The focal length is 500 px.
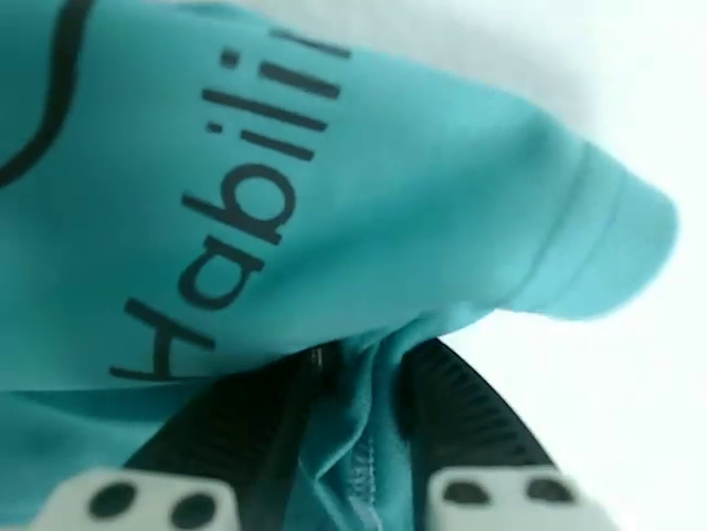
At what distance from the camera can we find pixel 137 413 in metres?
0.128

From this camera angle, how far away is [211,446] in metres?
0.087

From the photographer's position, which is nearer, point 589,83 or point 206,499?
point 206,499

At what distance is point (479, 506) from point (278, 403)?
0.043 metres

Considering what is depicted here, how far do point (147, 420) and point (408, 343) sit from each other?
0.071 m

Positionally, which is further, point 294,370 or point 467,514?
point 294,370

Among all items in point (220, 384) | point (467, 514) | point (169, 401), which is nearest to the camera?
point (467, 514)

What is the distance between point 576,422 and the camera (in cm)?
14.2

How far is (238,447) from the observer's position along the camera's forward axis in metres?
0.087

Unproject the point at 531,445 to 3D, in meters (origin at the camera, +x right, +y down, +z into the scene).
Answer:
(0.029, 0.032, 0.088)

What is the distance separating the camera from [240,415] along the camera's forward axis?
0.310 feet

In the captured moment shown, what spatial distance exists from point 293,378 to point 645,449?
0.108 metres

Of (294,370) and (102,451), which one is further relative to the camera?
(102,451)

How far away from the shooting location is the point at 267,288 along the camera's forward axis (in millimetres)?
112

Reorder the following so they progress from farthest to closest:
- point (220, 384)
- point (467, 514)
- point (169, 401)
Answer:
point (169, 401) → point (220, 384) → point (467, 514)

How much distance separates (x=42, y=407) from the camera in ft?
0.418

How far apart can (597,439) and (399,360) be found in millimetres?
72

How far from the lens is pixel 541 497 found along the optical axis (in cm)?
7.6

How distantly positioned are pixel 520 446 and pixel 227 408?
0.180 ft

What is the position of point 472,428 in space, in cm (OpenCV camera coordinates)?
(2.0, 3.0, 9.1)

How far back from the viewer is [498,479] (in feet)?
0.253

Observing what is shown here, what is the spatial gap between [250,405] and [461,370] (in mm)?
45

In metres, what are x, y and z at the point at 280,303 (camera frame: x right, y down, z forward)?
(-0.019, 0.009, 0.112)
